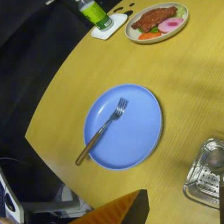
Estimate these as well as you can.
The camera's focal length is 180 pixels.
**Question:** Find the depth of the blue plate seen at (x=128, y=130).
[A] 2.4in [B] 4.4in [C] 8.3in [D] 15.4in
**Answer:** D

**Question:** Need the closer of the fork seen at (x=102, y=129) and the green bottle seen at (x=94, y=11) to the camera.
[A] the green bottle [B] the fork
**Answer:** B

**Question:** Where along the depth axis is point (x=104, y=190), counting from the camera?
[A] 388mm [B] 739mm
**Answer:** A

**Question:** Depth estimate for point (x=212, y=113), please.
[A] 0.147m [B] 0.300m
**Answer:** B

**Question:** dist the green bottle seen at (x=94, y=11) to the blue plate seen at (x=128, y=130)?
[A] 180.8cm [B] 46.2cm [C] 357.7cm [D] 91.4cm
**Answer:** B

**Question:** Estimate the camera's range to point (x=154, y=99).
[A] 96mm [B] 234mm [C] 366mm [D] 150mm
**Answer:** C

